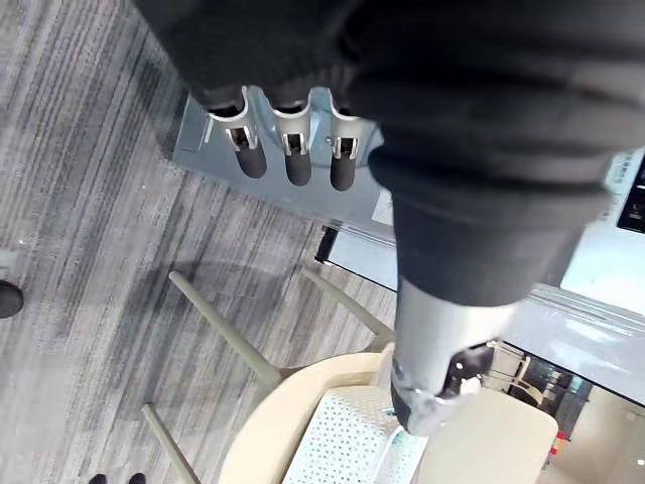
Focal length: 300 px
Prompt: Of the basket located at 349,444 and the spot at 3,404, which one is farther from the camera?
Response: the spot at 3,404

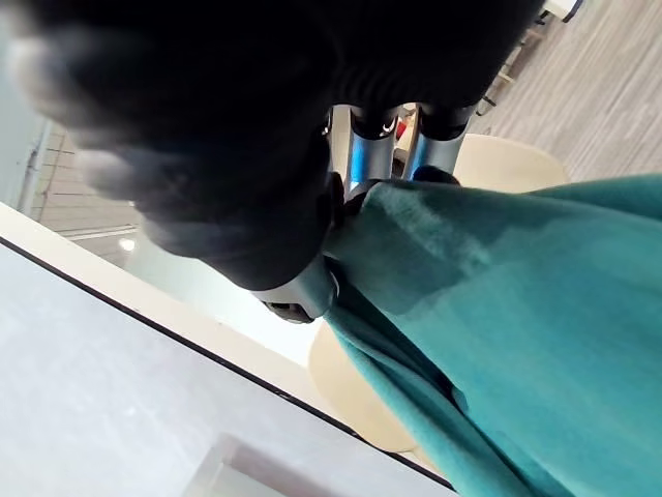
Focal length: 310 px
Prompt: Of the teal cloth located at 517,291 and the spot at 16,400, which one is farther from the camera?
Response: the spot at 16,400

